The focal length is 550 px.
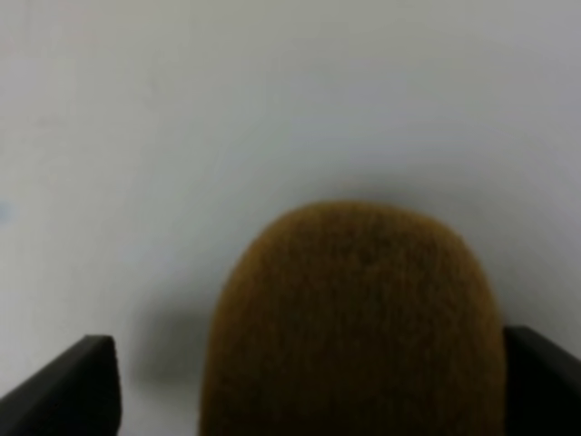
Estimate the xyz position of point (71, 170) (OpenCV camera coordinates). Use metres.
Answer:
(-0.052, -0.012, 0.130)

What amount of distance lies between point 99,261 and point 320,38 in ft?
0.24

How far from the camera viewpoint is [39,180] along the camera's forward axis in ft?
0.43

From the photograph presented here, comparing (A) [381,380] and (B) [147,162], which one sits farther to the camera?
(B) [147,162]

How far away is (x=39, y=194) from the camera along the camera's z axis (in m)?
0.13

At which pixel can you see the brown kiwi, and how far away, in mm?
(354, 317), 89 mm

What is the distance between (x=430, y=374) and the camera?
0.09 meters

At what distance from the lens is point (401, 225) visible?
91 mm

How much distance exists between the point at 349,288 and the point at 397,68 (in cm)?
5.7

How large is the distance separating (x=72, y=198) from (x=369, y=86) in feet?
0.24

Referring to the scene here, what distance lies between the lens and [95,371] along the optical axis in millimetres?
100

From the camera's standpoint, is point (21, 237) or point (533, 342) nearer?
point (533, 342)

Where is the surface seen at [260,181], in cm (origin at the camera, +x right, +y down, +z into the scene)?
(-0.7, -1.0, 12.6)

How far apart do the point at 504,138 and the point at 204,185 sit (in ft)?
0.22

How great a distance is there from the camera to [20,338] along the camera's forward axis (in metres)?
0.13

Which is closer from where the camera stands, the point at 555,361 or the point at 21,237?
the point at 555,361

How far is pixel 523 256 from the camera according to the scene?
0.12 meters

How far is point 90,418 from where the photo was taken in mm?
92
